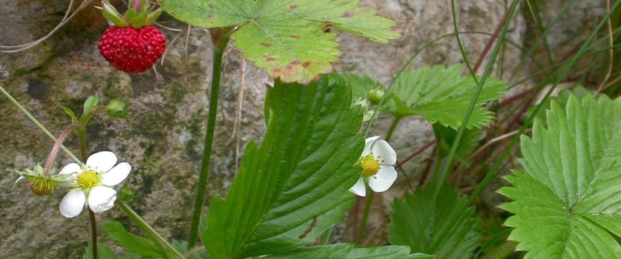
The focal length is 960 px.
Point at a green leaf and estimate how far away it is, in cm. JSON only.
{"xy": [442, 96], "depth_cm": 25.1}
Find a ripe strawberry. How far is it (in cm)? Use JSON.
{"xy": [132, 47], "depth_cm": 17.7}
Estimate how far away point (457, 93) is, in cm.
25.0
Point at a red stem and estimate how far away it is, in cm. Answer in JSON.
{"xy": [57, 148], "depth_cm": 17.3}
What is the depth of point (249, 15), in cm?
18.1
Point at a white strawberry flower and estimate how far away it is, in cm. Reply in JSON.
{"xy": [93, 184], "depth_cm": 17.7}
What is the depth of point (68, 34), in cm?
22.3
